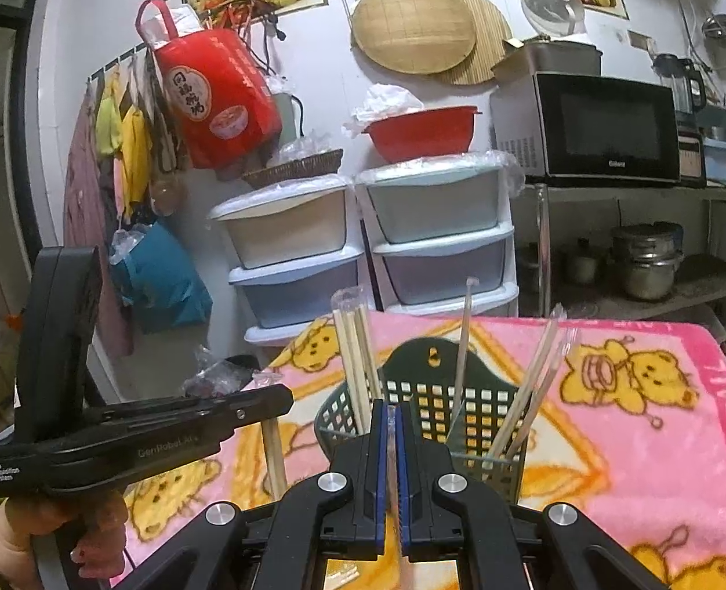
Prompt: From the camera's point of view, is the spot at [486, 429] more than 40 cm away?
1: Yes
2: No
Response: 2

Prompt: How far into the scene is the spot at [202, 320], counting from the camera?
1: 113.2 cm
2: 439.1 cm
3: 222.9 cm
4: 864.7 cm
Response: 1

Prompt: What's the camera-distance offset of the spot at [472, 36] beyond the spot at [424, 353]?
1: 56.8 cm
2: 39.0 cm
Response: 1

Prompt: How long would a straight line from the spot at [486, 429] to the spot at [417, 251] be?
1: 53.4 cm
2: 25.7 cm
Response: 1

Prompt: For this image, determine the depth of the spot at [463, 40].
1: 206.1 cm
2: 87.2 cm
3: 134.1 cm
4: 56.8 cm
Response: 2

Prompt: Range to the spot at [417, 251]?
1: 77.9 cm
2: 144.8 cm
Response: 1

